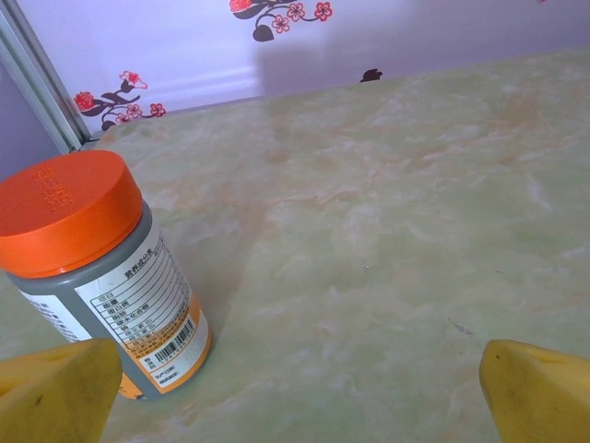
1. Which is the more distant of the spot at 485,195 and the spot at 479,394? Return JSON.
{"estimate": "spot at 485,195"}
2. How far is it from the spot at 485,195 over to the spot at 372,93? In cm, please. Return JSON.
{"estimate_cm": 21.0}
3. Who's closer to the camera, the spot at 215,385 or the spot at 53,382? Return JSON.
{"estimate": "spot at 53,382"}
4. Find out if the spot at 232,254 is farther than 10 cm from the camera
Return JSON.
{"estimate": true}
